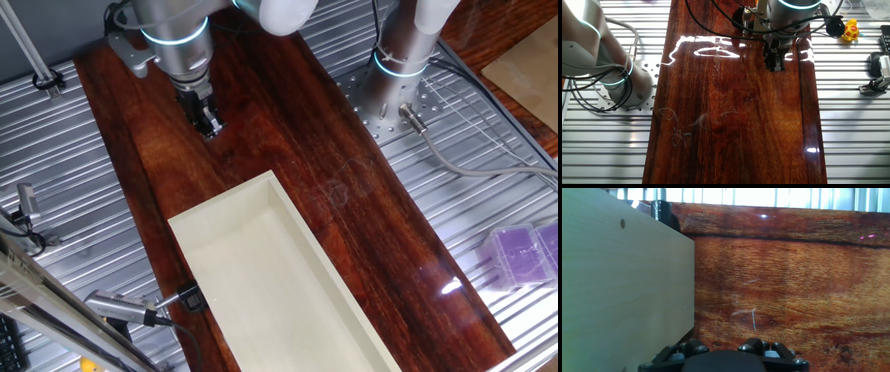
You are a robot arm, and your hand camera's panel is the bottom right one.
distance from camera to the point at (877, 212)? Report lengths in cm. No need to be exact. 42 centimetres
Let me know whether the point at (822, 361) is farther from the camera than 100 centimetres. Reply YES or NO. NO
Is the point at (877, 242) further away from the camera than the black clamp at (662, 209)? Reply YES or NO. YES
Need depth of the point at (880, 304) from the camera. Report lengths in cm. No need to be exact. 42 centimetres
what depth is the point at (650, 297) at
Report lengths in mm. 258 millimetres
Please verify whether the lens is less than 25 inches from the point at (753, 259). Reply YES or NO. YES
